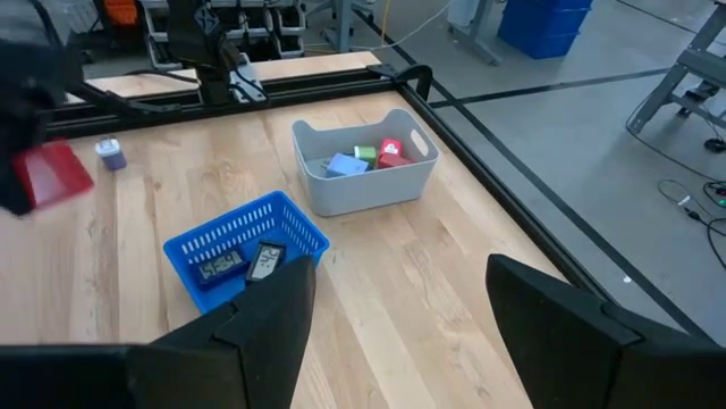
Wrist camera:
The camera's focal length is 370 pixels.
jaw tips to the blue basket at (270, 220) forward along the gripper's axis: 35.4cm
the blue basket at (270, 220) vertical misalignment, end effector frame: 13.5cm down
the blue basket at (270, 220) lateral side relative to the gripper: left
